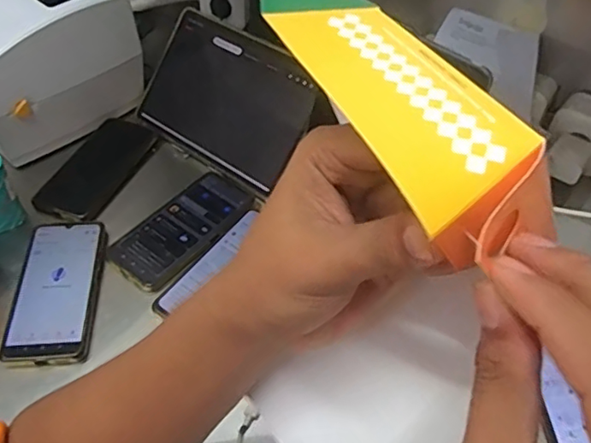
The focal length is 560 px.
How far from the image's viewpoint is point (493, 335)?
0.571ft

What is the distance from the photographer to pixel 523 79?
689 millimetres

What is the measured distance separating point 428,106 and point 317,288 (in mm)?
83

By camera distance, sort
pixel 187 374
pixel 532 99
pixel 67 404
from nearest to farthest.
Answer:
pixel 187 374, pixel 67 404, pixel 532 99

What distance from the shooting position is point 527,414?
0.168 metres

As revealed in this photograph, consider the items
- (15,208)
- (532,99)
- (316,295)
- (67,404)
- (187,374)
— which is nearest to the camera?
(316,295)

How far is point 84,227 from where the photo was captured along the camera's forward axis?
633 mm

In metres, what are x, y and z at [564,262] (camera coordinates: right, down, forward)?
(0.081, 0.013, 0.170)

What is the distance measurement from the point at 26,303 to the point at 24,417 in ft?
0.724

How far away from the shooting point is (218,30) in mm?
748

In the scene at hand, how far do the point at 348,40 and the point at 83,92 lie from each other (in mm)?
583

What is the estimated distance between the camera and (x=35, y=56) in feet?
2.071

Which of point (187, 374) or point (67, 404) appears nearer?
point (187, 374)

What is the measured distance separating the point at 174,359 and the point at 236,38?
533 millimetres

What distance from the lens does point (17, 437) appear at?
14.39 inches

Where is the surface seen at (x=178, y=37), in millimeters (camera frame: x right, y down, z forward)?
(-159, -251, 757)

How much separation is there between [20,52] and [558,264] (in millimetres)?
624

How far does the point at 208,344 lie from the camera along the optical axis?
28.1 centimetres

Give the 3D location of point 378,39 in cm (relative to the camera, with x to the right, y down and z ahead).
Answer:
(3.0, -6.6, 20.5)

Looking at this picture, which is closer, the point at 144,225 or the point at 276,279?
the point at 276,279

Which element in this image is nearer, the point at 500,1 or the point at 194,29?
the point at 194,29

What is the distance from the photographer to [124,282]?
0.605m

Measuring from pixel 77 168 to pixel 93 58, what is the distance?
139 mm
